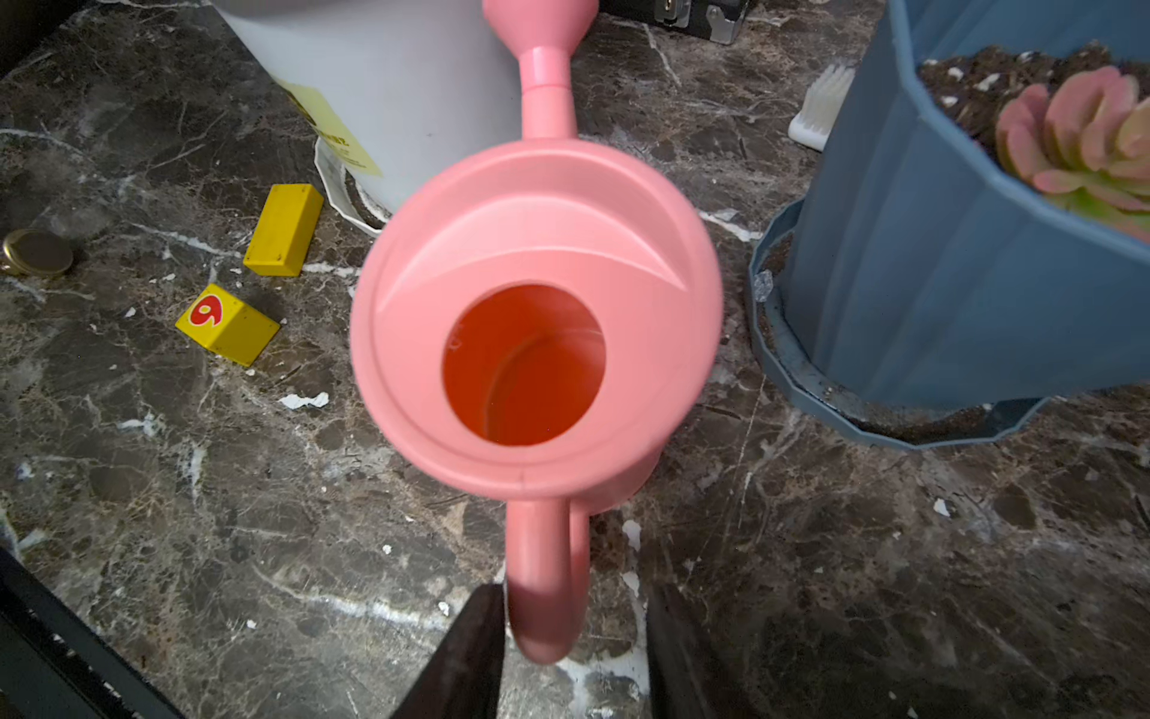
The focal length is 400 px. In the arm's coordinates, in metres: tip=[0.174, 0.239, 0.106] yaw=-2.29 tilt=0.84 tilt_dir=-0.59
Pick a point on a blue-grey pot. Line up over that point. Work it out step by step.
Blue-grey pot: at (960, 295)
Going straight down, the gripper lands at: (572, 599)
Error right in the image ≈ 0.105 m
Error up in the image ≈ 0.070 m
Image right, in the arm's axes = (cos(yaw), sin(yaw)) = (cos(-2.29), sin(-2.29)) = (-0.659, -0.752)
Image up, in the arm's axes = (-sin(yaw), cos(yaw)) = (0.752, -0.659)
Move = error right * image right + error up * image up = 0.105 * (-0.659, -0.752) + 0.070 * (0.752, -0.659) = (-0.017, -0.125) m
Target = tip + move = (0.174, 0.239) + (-0.017, -0.125) = (0.157, 0.114) m
Length of the move = sqrt((-0.017)^2 + (-0.125)^2) = 0.126 m
Lined up before moving (within 0.02 m)? 0.126 >= 0.02, so no
